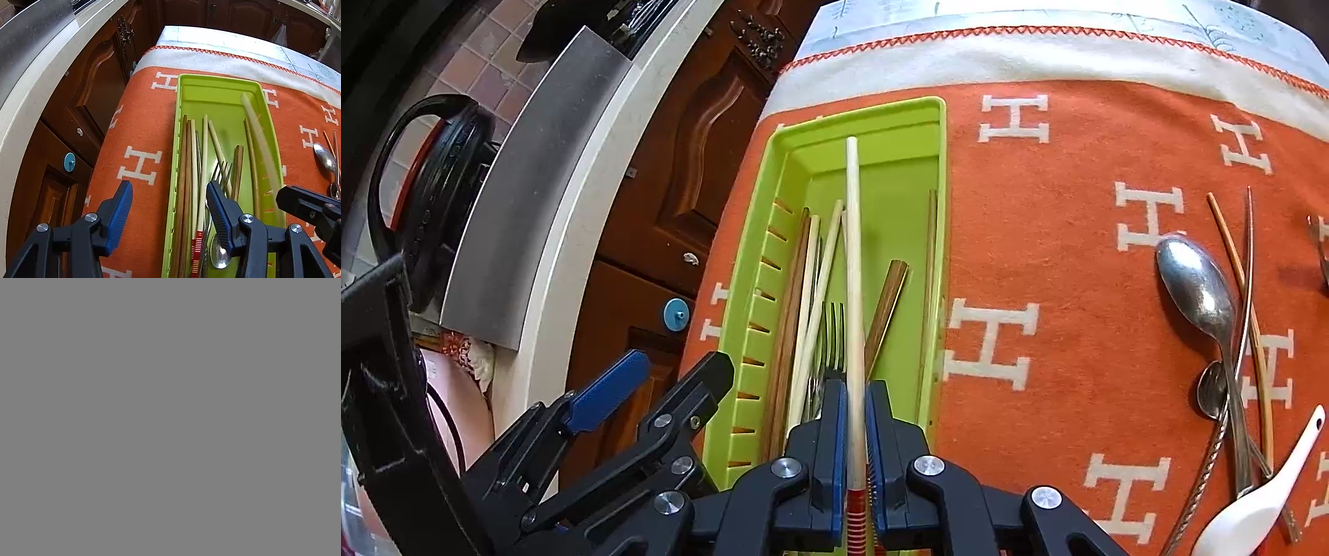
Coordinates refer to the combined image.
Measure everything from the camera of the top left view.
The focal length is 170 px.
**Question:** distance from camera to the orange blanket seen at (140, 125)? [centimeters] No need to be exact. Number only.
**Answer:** 24

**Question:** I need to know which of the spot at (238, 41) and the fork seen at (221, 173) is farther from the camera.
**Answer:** spot at (238, 41)

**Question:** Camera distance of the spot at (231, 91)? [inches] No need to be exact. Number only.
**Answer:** 9

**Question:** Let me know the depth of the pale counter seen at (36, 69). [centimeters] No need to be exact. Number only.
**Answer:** 18

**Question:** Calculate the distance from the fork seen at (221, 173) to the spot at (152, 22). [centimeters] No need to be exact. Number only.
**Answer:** 92

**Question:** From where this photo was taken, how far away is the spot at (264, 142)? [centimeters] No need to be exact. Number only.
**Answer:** 19

